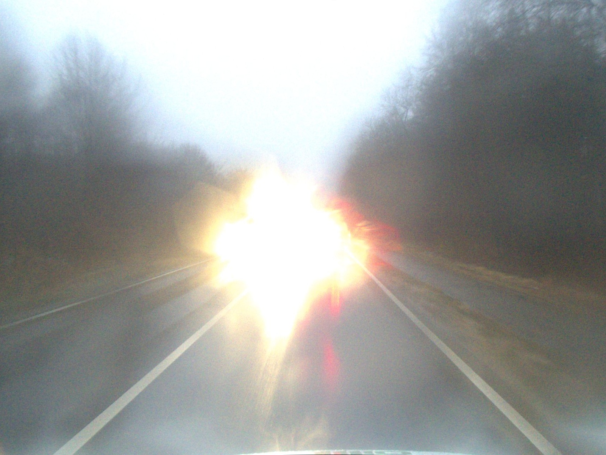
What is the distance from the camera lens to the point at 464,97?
24.6 metres

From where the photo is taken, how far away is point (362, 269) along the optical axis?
21276mm

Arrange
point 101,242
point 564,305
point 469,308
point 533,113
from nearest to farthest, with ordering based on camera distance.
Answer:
point 469,308, point 564,305, point 533,113, point 101,242

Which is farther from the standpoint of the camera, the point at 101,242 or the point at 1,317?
the point at 101,242

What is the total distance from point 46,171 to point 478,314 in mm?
24932

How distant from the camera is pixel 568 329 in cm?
947

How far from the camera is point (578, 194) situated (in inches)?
884

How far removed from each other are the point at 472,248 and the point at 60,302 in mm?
28036

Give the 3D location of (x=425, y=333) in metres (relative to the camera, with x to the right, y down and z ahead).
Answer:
(1.80, 1.50, 8.95)

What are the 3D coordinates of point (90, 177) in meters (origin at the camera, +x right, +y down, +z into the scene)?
(-11.97, -2.68, 35.09)

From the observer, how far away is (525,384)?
6250mm

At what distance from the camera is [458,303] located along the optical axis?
12297mm

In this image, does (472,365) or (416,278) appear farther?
(416,278)

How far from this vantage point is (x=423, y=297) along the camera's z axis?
528 inches

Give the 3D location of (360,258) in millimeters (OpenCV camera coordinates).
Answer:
(2021, 1042, 21378)

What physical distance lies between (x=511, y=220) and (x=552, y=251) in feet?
17.2

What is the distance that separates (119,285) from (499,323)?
1135cm

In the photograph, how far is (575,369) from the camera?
21.9 feet

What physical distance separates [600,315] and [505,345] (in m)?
3.89

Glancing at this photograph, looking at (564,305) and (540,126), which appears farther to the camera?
(540,126)

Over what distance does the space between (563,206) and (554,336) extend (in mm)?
16844

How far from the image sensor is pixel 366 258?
69.7ft

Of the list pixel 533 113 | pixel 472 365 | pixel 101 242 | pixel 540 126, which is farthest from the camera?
pixel 101 242
